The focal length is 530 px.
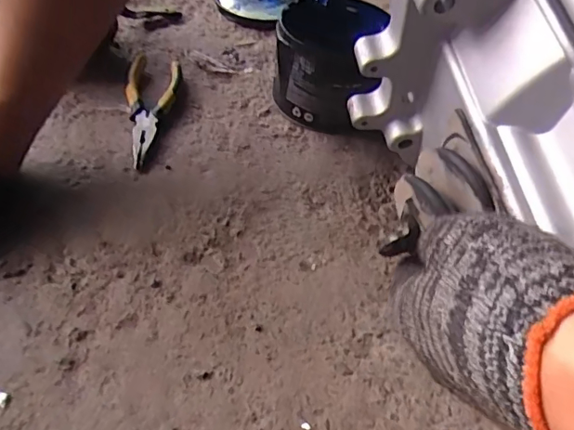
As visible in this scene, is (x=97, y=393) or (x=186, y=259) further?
(x=186, y=259)

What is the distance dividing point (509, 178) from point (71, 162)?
0.390 meters

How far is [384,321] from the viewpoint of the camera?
40.8 centimetres

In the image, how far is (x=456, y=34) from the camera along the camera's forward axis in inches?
12.02

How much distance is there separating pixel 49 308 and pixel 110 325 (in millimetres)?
47

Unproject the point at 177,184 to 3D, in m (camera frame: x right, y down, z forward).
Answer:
(-0.099, -0.028, 0.481)

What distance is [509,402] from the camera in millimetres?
184

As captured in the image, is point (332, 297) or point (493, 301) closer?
point (493, 301)

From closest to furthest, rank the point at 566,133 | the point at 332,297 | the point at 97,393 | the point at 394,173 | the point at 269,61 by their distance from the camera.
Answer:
1. the point at 566,133
2. the point at 97,393
3. the point at 332,297
4. the point at 394,173
5. the point at 269,61

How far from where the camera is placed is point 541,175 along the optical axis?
26.7cm

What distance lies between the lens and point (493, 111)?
0.282m

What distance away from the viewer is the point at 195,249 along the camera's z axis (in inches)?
17.28

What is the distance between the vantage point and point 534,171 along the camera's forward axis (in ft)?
0.883

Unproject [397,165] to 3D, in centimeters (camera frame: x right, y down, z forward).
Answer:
(11.3, -5.0, 53.7)

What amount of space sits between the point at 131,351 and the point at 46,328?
63mm

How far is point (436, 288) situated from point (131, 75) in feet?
1.491

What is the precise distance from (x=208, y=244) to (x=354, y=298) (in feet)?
0.422

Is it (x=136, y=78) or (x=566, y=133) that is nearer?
(x=566, y=133)

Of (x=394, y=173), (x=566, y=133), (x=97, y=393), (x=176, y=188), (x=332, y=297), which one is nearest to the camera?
(x=566, y=133)

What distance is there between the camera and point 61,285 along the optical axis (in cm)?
40.2

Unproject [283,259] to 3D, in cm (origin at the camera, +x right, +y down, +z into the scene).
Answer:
(-0.3, 3.7, 44.0)

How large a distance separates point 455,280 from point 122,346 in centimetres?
25.7

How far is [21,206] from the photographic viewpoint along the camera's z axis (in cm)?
45.2
